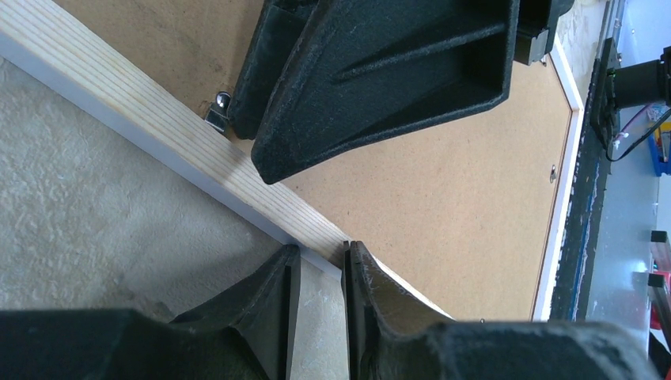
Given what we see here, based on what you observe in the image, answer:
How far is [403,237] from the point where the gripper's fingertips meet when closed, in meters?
0.062

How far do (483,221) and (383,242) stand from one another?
0.113m

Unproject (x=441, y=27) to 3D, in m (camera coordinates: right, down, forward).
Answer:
(0.027, -0.045, 0.091)

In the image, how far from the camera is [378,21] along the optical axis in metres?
0.085

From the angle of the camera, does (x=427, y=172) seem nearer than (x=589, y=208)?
Yes

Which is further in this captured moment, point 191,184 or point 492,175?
point 492,175

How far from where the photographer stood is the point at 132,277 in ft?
0.369

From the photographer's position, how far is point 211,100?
128mm

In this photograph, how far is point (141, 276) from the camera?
114 mm

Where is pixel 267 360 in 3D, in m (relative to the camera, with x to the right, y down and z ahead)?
(-0.017, 0.038, 0.077)

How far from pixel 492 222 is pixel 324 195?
0.167 metres

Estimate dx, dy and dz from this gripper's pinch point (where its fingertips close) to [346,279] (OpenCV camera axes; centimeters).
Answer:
(1.0, 0.8, -1.6)

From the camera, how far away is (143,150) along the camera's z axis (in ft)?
0.375

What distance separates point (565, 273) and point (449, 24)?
415 mm

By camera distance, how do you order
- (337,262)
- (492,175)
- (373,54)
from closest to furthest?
(373,54) → (337,262) → (492,175)

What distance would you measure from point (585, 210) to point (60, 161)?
0.544m

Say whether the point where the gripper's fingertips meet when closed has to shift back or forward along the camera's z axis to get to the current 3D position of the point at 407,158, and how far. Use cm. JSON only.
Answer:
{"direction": "forward", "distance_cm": 4.9}

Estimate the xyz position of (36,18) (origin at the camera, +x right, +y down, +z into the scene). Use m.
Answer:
(-0.076, -0.044, 0.085)

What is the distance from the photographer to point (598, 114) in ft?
1.573

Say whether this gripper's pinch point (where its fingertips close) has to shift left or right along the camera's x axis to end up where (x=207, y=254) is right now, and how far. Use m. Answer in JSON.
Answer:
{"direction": "left", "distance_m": 0.043}

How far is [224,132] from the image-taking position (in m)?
0.128

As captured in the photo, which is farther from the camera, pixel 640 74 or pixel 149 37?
pixel 640 74

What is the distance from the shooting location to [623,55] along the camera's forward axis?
0.638m

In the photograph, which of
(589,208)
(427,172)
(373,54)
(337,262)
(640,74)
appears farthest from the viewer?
(640,74)

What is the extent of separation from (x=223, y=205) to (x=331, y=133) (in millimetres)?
60

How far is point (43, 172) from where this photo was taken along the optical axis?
98 millimetres

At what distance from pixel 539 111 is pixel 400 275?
25.4 centimetres
